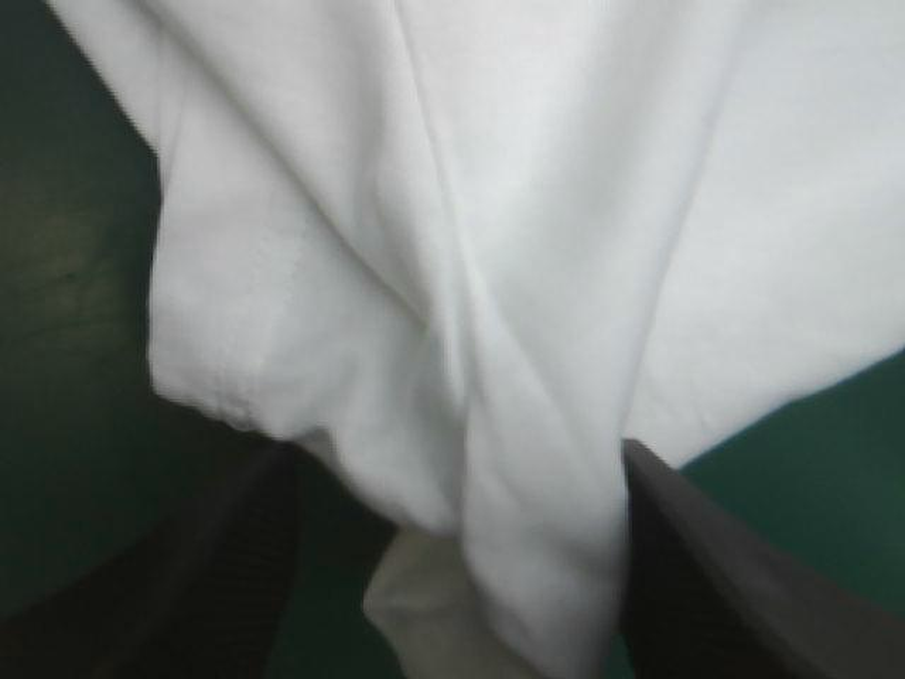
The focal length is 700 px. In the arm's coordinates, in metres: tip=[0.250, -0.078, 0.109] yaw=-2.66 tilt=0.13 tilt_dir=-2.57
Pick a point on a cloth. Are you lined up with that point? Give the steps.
Cloth: at (478, 241)
Spot straight below the gripper: (456, 488)
Error right in the picture ≈ 0.004 m
Error up in the picture ≈ 0.044 m
Picture right, in the arm's axes = (cos(yaw), sin(yaw)) = (cos(-2.66), sin(-2.66)) = (-0.886, -0.463)
Picture up, in the arm's axes = (-sin(yaw), cos(yaw)) = (0.463, -0.886)
Move = error right · picture right + error up · picture up = 0.004 · (-0.886, -0.463) + 0.044 · (0.463, -0.886) = (0.017, -0.041) m
Goal = tip + move = (0.250, -0.078) + (0.017, -0.041) = (0.267, -0.119) m
Distance to move = √(0.017² + (-0.041)²) = 0.044 m
Lined up (within 0.02 m)? 0.044 ≥ 0.02, so no
